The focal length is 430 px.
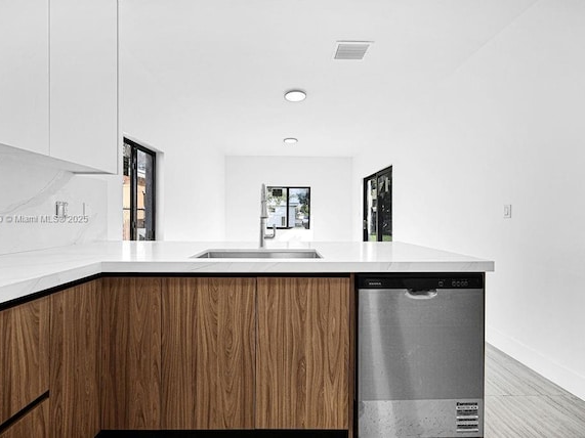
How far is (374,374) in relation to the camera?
1.67 m

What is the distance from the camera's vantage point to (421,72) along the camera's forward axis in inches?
163

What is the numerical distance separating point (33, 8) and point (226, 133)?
5.59m

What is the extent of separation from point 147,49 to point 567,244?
341 centimetres

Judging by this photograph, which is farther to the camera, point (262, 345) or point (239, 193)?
point (239, 193)

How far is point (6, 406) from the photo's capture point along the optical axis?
108 centimetres

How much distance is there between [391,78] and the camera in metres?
4.29

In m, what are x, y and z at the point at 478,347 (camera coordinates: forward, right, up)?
(1.69, 0.73, -0.51)

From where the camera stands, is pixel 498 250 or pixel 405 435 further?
pixel 498 250

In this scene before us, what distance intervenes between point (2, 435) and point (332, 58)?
3512mm

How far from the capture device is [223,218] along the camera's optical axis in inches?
367

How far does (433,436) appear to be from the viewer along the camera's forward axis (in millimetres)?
1701

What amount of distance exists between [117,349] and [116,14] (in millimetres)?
1645

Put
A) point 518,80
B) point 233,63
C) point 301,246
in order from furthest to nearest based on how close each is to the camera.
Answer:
point 233,63 → point 518,80 → point 301,246

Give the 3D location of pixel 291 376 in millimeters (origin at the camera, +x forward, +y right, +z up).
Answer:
(1669, -5, -617)

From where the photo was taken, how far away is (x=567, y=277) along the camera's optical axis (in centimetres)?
263

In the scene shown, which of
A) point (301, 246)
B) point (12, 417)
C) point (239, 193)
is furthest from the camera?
point (239, 193)

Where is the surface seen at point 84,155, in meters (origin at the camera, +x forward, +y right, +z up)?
(1.89, -0.94, 0.29)

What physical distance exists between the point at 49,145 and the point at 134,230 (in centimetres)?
250

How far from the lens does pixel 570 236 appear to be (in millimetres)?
2610

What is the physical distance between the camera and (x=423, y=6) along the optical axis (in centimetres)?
287

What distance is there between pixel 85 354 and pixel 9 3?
1209 mm

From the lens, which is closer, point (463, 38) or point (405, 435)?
point (405, 435)
